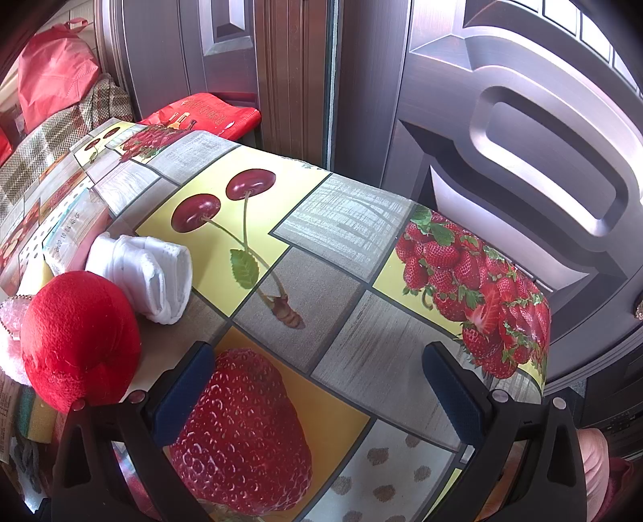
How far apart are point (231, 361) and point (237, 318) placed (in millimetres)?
22

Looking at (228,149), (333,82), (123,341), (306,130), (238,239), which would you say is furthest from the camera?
(306,130)

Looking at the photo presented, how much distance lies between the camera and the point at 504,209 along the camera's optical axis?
0.305 metres

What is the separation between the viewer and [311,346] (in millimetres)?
112

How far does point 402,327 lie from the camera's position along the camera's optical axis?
0.380ft

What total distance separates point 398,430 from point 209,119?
25.99 inches

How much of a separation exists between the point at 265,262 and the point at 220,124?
51.1 cm

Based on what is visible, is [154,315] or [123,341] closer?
[123,341]

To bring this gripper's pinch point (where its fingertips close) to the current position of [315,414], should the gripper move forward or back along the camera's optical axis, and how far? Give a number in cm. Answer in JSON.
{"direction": "back", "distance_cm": 3.4}

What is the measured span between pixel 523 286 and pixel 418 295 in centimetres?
8.8

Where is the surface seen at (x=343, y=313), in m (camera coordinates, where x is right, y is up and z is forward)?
(0.012, -0.020, 0.120)

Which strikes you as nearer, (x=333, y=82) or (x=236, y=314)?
(x=236, y=314)

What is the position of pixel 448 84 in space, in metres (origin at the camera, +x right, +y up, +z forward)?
(0.179, 0.260, 0.234)

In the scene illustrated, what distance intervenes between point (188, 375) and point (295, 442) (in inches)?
2.07

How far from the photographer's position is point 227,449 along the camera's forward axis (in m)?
0.083

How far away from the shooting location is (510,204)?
29.2cm

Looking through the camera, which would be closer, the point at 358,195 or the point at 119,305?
the point at 119,305

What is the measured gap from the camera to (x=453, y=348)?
0.109m

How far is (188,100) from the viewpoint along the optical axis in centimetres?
50.3

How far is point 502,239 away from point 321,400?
16.56 inches

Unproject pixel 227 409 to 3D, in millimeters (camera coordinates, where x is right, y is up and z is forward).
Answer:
(-41, -61, 94)

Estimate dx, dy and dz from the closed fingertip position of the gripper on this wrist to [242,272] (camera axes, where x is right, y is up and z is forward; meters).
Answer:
(-0.043, 0.037, 0.004)

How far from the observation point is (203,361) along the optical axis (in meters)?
0.091

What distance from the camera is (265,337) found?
114mm

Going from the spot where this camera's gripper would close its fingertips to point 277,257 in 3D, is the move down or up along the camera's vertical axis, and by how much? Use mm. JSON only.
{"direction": "up", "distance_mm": 45}

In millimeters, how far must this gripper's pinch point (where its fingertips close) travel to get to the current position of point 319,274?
36

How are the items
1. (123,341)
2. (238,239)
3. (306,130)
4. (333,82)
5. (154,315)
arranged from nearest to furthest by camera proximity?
(123,341) → (154,315) → (238,239) → (333,82) → (306,130)
